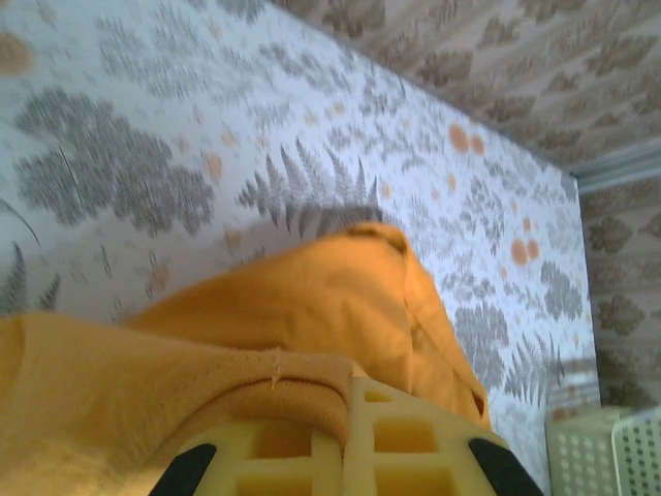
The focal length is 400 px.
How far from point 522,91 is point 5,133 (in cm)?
55.0

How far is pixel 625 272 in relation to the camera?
68.2 cm

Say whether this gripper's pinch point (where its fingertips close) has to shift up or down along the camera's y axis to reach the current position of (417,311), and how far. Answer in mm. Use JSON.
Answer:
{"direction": "down", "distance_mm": 25}

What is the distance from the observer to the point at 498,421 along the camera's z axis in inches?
18.48

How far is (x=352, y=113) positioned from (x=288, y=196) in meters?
0.128

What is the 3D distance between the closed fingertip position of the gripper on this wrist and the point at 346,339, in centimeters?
22.9

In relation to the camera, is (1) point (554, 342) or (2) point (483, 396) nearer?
(2) point (483, 396)

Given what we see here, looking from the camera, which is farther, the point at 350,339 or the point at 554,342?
the point at 554,342

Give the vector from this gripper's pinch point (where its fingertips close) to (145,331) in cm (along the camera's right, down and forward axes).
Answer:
(-12.3, 1.8, 16.2)

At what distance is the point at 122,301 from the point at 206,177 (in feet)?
0.357

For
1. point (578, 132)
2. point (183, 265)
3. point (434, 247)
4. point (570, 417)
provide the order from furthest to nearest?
1. point (578, 132)
2. point (570, 417)
3. point (434, 247)
4. point (183, 265)

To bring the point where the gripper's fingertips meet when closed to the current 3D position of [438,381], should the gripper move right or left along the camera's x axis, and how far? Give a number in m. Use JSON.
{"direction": "right", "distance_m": 0.096}

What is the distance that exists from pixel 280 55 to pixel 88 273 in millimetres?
252

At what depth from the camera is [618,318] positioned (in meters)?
0.679

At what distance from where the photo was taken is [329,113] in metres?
0.395

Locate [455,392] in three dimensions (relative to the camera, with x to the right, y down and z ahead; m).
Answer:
(0.118, 0.139, 0.388)

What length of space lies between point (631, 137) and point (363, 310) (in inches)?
23.47

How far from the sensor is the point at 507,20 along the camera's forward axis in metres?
0.415

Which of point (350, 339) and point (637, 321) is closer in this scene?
point (350, 339)

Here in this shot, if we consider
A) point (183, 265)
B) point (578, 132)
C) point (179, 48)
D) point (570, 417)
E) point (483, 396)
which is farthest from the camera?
point (578, 132)

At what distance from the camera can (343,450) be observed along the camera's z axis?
2.42 inches

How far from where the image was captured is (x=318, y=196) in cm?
37.0

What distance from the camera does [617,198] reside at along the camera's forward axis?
0.710 m

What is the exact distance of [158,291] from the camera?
0.274 m

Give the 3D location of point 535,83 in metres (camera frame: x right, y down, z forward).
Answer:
(0.259, -0.212, 0.512)

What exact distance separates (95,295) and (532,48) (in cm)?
49.7

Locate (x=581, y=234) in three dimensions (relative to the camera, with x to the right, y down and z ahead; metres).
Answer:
(0.430, -0.025, 0.692)
